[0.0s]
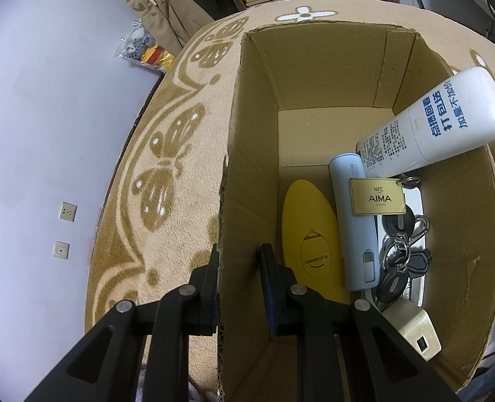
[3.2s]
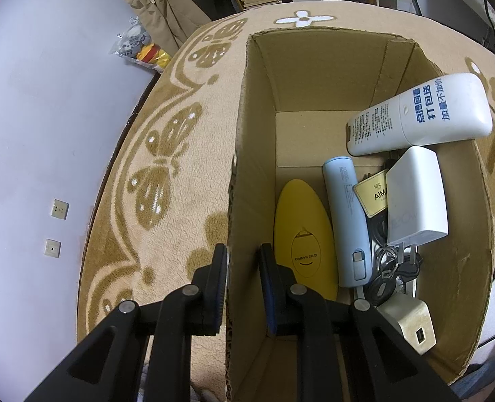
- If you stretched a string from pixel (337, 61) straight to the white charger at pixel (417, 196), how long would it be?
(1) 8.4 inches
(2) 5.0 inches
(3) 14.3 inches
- (2) 5.0 inches
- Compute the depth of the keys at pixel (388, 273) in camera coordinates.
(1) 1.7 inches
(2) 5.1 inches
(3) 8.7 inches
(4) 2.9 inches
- (2) 5.1 inches
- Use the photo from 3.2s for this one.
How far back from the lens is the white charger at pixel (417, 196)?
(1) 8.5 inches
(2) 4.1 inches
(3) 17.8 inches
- (2) 4.1 inches
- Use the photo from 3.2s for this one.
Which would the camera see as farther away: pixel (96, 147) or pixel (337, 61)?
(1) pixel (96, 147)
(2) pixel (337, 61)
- (1) pixel (96, 147)
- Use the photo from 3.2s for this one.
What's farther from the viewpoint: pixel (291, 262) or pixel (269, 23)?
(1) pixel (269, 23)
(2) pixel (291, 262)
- (1) pixel (269, 23)
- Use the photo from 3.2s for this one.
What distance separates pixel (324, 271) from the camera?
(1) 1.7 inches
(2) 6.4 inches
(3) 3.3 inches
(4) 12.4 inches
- (2) 6.4 inches
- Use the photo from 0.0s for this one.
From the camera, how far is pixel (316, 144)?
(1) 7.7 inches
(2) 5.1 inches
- (1) 7.7 inches
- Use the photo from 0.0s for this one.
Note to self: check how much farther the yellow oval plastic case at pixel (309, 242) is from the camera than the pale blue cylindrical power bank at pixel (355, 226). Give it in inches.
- 1.0 inches
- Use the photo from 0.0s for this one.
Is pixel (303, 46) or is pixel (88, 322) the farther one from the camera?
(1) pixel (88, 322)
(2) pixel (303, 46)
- (1) pixel (88, 322)
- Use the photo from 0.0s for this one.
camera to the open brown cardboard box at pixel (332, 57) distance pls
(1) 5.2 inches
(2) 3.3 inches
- (1) 5.2 inches
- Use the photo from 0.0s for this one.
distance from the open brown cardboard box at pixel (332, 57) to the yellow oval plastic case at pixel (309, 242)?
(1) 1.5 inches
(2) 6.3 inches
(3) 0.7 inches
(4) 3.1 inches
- (2) 6.3 inches
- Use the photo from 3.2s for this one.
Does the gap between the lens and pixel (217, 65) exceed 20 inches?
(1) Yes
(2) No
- (2) No
